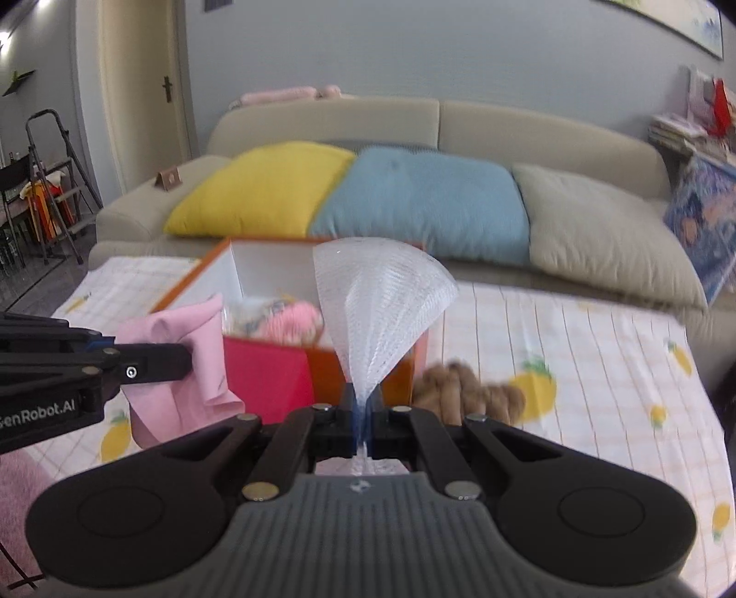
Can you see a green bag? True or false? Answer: false
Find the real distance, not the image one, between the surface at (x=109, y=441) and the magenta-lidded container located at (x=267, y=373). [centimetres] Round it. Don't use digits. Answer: twenty-eight centimetres
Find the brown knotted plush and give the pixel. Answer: (x=469, y=391)
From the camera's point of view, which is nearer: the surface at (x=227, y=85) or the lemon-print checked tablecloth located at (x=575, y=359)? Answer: the lemon-print checked tablecloth located at (x=575, y=359)
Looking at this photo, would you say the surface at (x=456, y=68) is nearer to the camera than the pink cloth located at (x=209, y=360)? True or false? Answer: false
